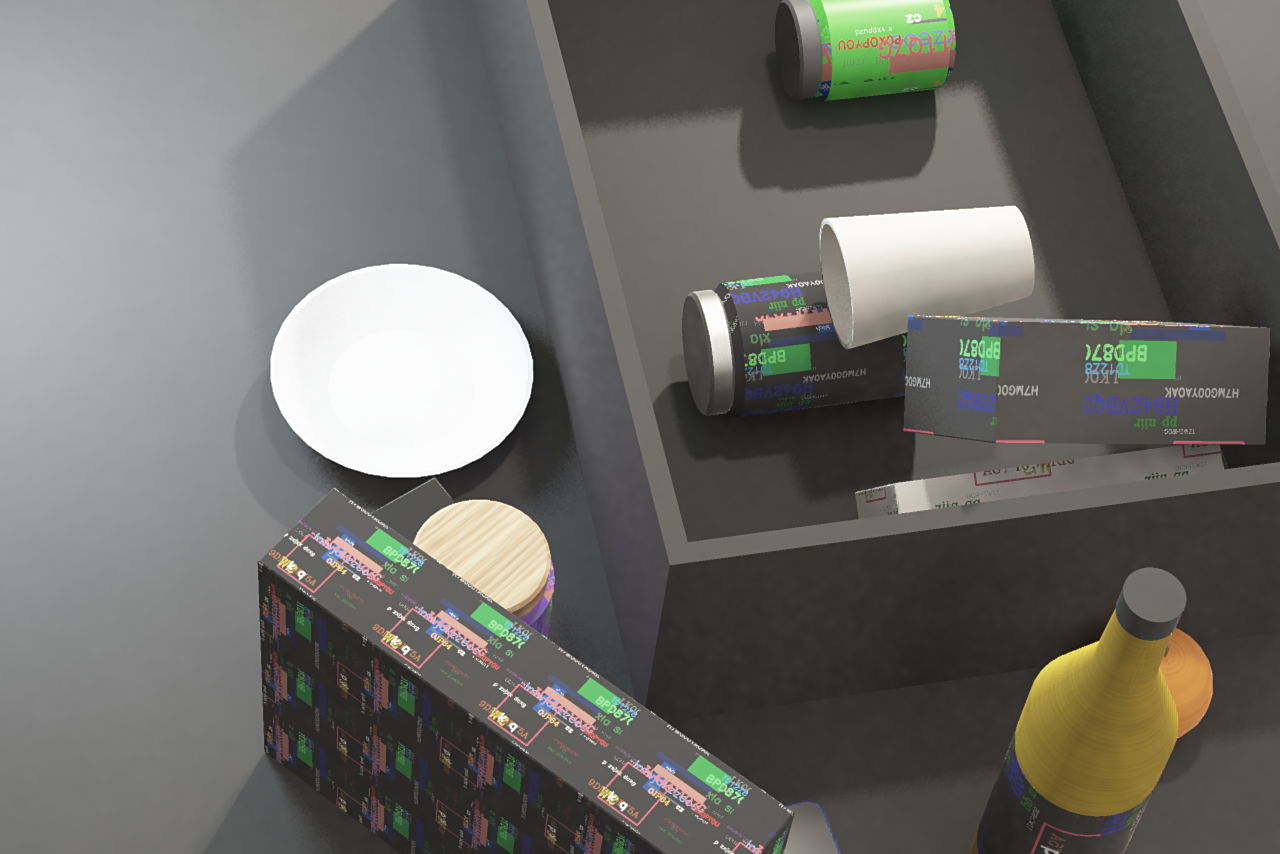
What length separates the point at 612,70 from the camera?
1.975 metres

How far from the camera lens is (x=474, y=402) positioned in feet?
5.955

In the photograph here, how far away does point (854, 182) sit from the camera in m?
1.939

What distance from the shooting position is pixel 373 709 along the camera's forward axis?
60.74 inches

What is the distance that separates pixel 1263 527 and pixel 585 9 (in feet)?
1.982

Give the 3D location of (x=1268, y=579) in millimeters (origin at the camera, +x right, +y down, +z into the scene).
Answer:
(355, 86, 1718)

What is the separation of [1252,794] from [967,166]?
0.465 m

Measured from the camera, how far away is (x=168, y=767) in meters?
1.665

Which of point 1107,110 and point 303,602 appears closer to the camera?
point 303,602

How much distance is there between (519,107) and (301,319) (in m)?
0.187

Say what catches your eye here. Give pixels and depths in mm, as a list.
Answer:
- jar (863, 47): 1925 mm
- cup (921, 267): 1716 mm

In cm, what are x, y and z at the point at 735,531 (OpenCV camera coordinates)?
(5.6, 6.1, 178.1)

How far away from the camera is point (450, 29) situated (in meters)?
1.988

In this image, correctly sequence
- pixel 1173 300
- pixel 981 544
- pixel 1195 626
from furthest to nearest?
pixel 1173 300 > pixel 1195 626 > pixel 981 544

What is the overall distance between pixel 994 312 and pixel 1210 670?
0.296 m

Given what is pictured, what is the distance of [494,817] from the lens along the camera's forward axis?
5.040ft

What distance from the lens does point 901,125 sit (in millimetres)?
1970

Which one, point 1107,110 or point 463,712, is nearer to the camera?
point 463,712
